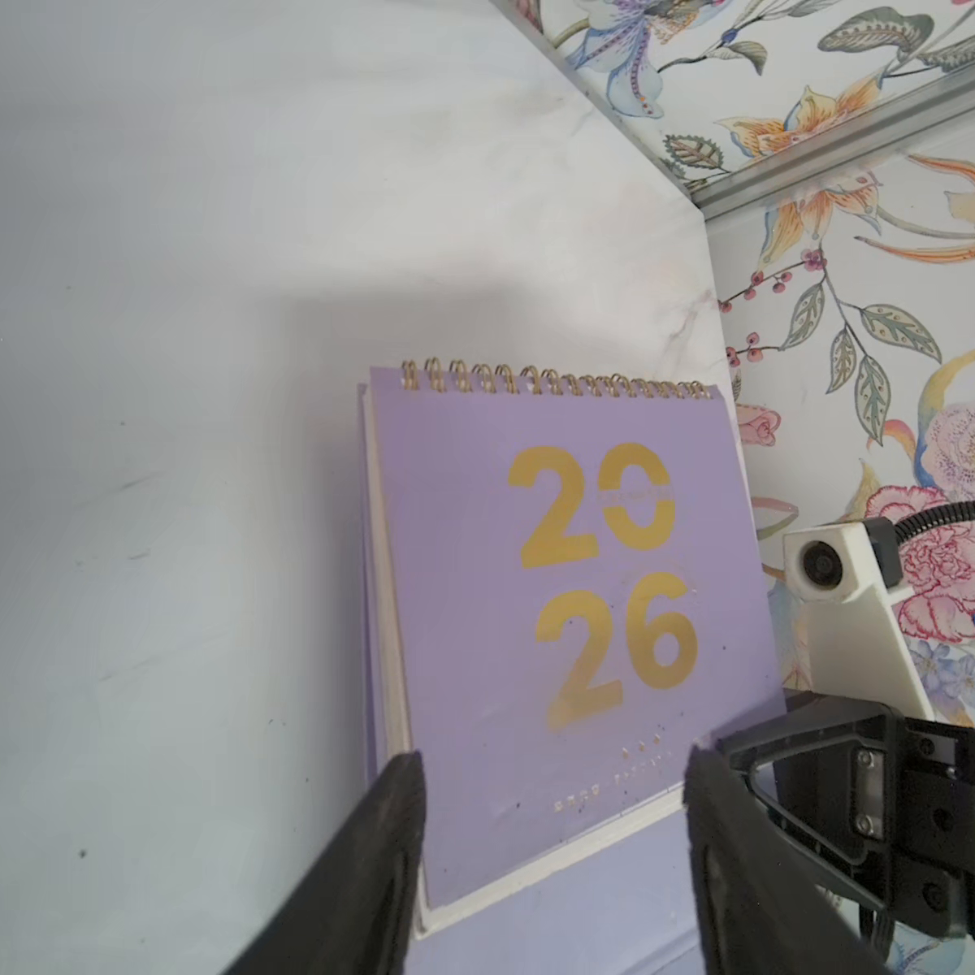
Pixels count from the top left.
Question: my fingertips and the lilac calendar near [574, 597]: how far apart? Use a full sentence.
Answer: The separation between the fingertips and the lilac calendar near [574, 597] measures 2.9 inches.

